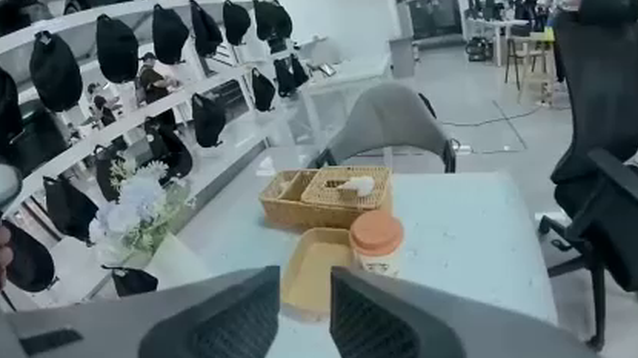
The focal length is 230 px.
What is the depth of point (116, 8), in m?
0.657
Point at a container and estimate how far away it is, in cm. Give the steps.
Location: (374, 232)
Opposite edges: (350, 239), (402, 245)
Apparent span = √((402 - 350)² + (245 - 239)²) = 52 px
Actual span ≈ 8.0 cm
Depth = focal length × actual span / apparent span = 230 × 8.0 / 52 = 35.4 cm
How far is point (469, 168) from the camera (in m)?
1.522
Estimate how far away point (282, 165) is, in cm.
212.6
